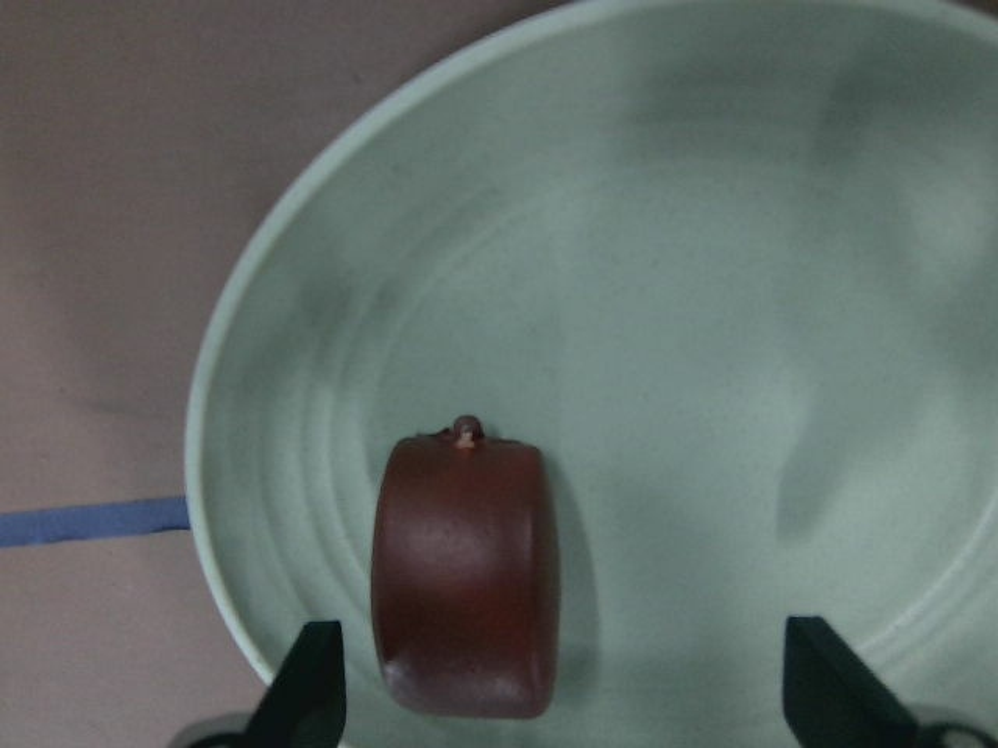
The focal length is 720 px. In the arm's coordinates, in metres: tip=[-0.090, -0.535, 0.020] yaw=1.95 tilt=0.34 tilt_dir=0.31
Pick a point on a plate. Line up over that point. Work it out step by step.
Plate: at (677, 240)
Spot straight below the gripper: (559, 635)
Offset right in the image: about 0.022 m
Offset up in the image: about 0.084 m
Image right, in the arm's axes = (cos(yaw), sin(yaw)) = (cos(1.95), sin(1.95)) = (-0.370, 0.929)
Image up, in the arm's axes = (-sin(yaw), cos(yaw)) = (-0.929, -0.370)
Move = offset right * image right + offset up * image up = 0.022 * (-0.370, 0.929) + 0.084 * (-0.929, -0.370) = (-0.086, -0.011) m
Target = tip + move = (-0.090, -0.535) + (-0.086, -0.011) = (-0.176, -0.546) m
Distance to move = sqrt((-0.086)^2 + (-0.011)^2) = 0.087 m
Lined up to begin with (within 0.02 m)? 0.087 >= 0.02, so no
